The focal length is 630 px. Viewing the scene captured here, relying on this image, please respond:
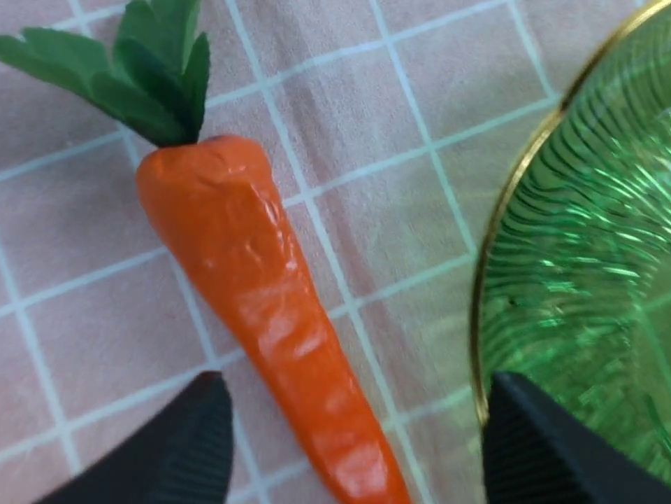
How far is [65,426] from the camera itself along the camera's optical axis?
0.196 metres

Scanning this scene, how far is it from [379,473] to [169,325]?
3.22 inches

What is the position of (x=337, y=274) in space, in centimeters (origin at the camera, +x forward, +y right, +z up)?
(21.8, 0.1, -0.8)

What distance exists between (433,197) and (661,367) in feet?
0.350

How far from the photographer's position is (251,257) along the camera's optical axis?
0.185 m

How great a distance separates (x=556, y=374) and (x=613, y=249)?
0.169 feet

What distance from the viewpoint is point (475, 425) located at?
0.215 metres

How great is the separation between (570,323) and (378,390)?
0.072 meters

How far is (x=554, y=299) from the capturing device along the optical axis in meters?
0.219

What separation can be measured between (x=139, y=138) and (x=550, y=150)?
0.452 ft

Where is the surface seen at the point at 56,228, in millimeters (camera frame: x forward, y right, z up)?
(206, -89, 8)

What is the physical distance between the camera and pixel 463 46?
0.784 feet

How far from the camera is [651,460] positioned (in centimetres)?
22.5

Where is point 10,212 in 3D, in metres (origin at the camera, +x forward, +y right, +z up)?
(0.204, -0.104, 0.013)

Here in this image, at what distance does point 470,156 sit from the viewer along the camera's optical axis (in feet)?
0.760

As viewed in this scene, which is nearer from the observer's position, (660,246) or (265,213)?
(265,213)

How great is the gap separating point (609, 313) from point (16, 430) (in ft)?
0.665

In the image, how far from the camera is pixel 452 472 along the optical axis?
0.694 feet

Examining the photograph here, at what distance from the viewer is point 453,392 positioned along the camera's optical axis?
0.216 m
